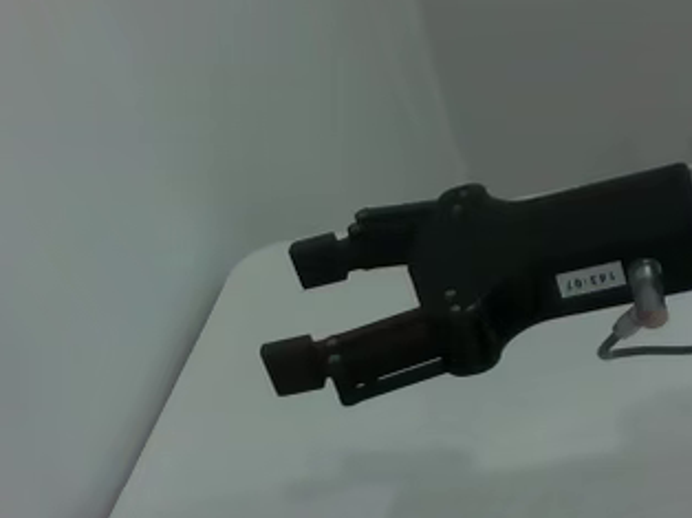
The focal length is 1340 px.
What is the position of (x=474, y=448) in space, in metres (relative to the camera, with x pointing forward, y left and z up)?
(0.582, -0.056, -0.082)

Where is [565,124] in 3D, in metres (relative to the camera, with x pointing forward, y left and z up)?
(1.201, -0.192, 0.118)

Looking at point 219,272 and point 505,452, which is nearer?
point 505,452

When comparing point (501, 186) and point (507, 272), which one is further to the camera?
point (501, 186)

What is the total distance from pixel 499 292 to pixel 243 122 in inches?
17.88

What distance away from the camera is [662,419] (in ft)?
1.842

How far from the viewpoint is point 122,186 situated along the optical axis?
70.0cm

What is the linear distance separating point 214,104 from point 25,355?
0.260 m

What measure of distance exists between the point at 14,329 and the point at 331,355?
231 millimetres

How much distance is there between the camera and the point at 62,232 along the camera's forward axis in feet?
2.107

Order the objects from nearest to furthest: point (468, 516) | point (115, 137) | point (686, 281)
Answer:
point (686, 281)
point (468, 516)
point (115, 137)

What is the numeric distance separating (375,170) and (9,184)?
496mm

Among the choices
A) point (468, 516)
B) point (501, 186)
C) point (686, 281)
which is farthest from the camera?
point (501, 186)

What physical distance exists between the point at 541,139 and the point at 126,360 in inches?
24.54

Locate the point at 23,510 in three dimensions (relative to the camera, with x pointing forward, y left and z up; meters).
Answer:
(0.584, 0.142, -0.111)

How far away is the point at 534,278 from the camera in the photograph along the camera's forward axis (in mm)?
423

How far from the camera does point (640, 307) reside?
1.327 feet

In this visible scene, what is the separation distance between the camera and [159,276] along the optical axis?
2.385 ft

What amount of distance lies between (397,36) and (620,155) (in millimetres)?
228

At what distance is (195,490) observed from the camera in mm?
620

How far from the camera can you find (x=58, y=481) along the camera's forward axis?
0.612 metres

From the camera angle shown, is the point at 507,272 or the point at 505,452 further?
the point at 505,452

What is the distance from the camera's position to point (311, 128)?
955mm
